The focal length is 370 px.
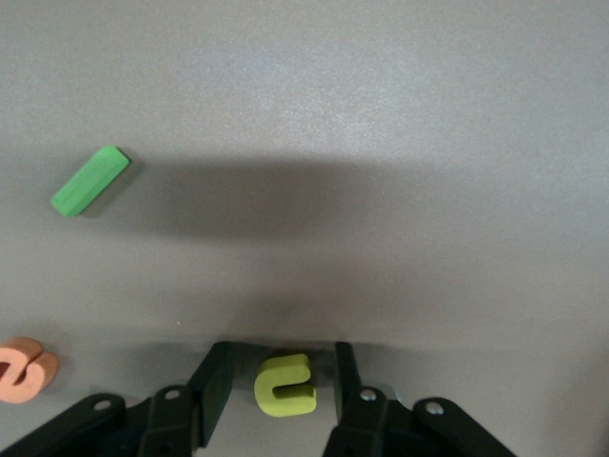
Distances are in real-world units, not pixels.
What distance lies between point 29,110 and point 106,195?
0.04 m

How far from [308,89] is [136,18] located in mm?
65

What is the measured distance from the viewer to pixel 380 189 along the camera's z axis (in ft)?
0.46

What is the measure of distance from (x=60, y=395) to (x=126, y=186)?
0.322 ft

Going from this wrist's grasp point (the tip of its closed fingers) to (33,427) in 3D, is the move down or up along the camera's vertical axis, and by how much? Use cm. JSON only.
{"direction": "down", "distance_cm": 2.8}

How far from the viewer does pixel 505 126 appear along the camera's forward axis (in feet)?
0.45

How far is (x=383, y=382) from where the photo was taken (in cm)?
15.7

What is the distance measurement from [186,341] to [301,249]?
0.204ft

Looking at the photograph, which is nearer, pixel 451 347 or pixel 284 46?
pixel 284 46

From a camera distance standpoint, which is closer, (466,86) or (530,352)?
(466,86)

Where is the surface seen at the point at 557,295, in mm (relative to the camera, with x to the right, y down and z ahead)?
(103, 27, 150)

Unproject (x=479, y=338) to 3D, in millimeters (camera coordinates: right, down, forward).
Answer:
(72, 45, 153)

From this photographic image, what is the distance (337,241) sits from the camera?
145 mm

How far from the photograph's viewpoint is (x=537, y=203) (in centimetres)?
14.2

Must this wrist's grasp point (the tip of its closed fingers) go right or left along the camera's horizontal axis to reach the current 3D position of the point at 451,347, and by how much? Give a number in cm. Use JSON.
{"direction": "right", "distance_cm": 7.2}

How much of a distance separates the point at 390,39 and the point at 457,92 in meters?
0.03

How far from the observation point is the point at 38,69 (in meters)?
0.13

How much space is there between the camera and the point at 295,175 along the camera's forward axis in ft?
0.46

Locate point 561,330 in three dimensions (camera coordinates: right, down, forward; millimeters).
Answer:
(107, 42, 153)

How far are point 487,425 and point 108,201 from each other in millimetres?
186

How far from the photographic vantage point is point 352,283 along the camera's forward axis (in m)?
0.15

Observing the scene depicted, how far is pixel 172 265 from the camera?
0.15 metres

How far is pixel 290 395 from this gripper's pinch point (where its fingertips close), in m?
0.02

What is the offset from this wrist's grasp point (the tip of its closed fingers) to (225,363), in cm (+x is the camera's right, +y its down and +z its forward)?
(-2.2, -0.5, -1.4)
